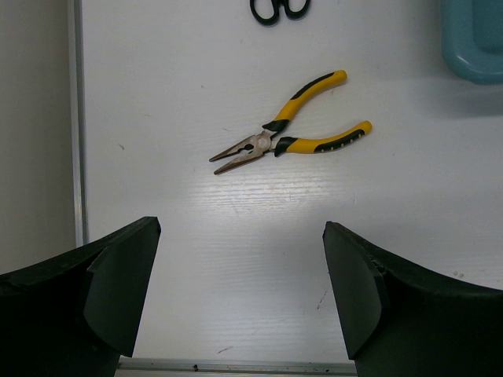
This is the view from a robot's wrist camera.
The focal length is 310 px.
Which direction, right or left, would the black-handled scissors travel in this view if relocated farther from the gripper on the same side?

right

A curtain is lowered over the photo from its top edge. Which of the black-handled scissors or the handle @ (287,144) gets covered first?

the black-handled scissors

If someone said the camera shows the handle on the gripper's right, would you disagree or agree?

agree

